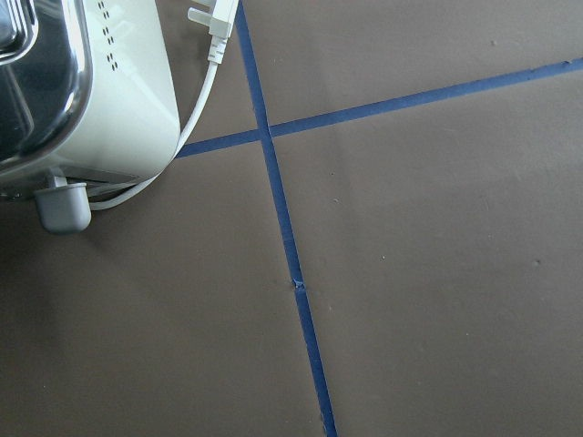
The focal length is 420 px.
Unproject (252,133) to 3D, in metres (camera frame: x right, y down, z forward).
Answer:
(-0.034, -0.076, 0.367)

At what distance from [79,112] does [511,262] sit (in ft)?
1.136

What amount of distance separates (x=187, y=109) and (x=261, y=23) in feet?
0.323

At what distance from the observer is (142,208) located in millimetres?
369

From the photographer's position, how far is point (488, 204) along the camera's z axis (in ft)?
1.201

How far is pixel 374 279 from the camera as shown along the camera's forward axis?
36.9 centimetres

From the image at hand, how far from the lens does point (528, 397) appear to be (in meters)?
0.369

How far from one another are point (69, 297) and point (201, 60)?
23.6cm

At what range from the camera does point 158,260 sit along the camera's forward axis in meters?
0.370

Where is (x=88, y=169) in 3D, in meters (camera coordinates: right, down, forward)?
(-0.115, -0.029, 0.239)

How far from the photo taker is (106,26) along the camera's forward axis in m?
0.213

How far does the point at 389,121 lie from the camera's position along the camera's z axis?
365mm

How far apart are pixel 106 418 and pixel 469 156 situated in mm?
392

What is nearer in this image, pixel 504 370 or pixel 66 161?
pixel 66 161

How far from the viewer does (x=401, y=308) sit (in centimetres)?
36.9

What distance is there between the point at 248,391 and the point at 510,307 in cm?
24.0

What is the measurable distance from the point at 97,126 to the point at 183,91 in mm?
167

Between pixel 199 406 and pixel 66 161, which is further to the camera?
pixel 199 406

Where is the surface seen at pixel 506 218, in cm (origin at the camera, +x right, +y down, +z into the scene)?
(18.5, -0.3, 36.6)

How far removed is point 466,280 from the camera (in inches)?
14.48
